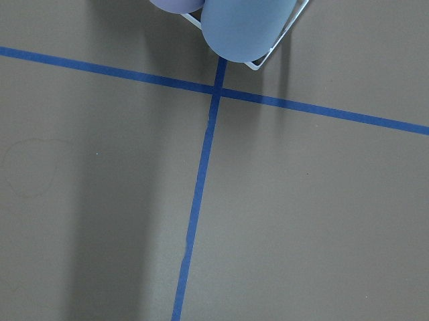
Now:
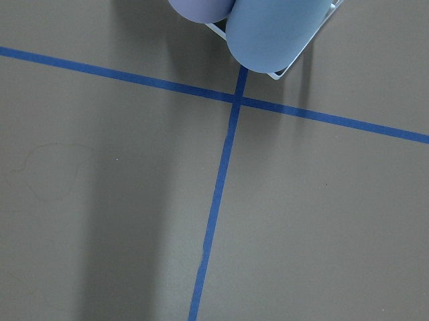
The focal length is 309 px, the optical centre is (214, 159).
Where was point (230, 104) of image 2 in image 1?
[210, 96]
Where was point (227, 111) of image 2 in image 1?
[207, 103]
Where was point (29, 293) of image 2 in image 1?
[11, 291]
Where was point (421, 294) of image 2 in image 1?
[403, 280]
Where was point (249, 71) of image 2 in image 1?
[227, 62]
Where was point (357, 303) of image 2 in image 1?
[341, 290]
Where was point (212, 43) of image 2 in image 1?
[190, 35]
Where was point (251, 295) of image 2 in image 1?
[235, 286]
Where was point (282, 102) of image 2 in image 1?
[262, 93]
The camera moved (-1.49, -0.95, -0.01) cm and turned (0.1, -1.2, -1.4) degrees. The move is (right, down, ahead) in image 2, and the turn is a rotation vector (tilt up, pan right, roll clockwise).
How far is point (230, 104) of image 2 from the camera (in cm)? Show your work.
Match in image 1: (210, 96)
Lens distortion: small
With the camera's turn undone = (210, 96) rotated by (-0.1, 1.2, 1.4) degrees = (218, 97)
Disparity in x = 218 − 230 = -12 px
Pixels from centre = 218 − 214 = 4 px
Depth = (focal length × move right − pixels from centre × move ahead) / disparity = (309 × (-1.49) − 4 × (-0.01)) / (-12) = (-460.41 − (-0.04)) / (-12) = -460.37 / (-12) = 38.4 cm
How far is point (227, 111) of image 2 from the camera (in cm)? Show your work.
Match in image 1: (207, 103)
Lens distortion: small
With the camera's turn undone = (207, 103) rotated by (-0.1, 1.2, 1.4) degrees = (215, 103)
Disparity in x = 215 − 227 = -12 px
Pixels from centre = 215 − 214 = 1 px
Depth = (focal length × move right − pixels from centre × move ahead) / disparity = (309 × (-1.49) − 1 × (-0.01)) / (-12) = (-460.41 − (-0.01)) / (-12) = -460.4 / (-12) = 38.4 cm
